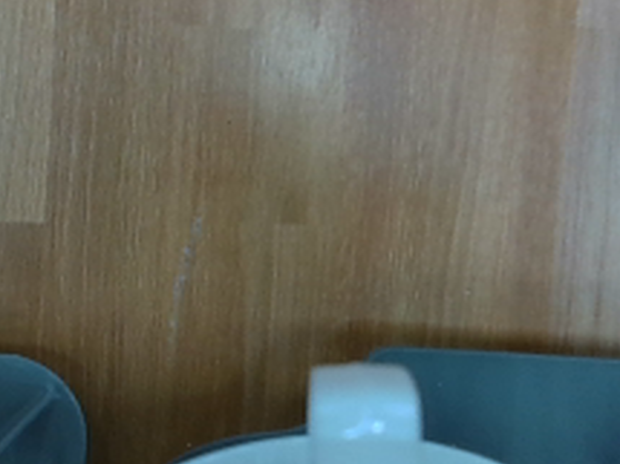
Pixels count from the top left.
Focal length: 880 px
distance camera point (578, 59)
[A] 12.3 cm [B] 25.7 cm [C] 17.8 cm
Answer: B
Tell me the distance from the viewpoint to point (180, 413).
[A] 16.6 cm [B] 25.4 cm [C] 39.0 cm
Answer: B
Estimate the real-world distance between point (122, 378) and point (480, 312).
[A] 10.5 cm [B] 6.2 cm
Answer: A
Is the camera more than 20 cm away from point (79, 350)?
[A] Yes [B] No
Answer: A
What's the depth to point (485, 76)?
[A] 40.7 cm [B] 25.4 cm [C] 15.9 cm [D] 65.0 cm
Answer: B
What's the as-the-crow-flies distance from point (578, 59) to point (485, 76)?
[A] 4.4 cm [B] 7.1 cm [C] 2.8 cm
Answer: C
